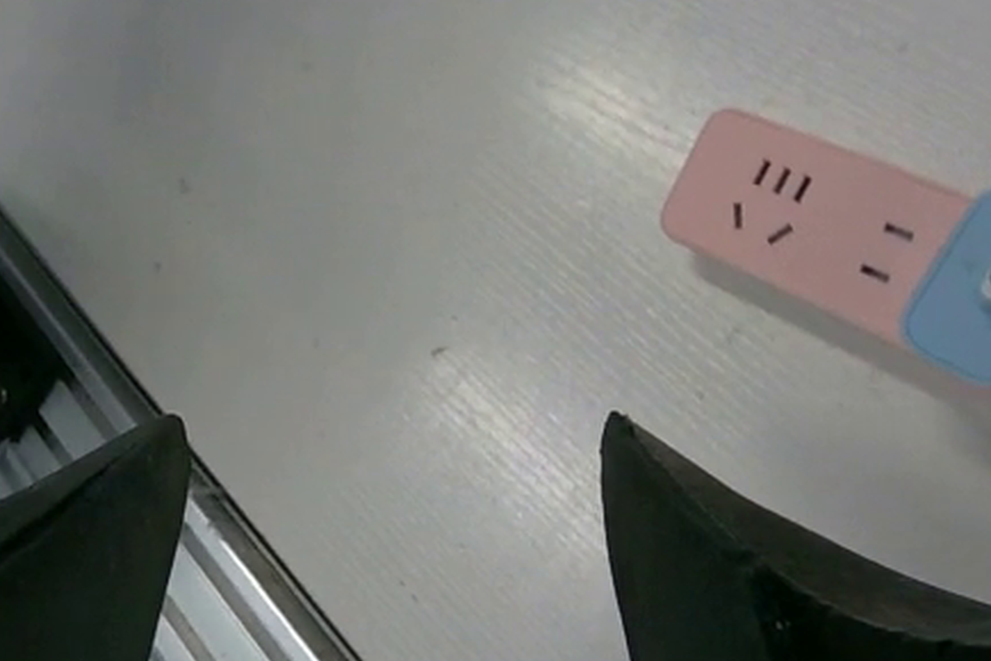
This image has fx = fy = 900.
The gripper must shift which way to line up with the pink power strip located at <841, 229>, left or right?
Right.
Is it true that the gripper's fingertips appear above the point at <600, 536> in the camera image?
Yes.
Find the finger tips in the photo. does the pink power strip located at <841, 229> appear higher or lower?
Higher.
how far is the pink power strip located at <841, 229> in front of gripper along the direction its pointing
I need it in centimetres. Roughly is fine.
10 centimetres.
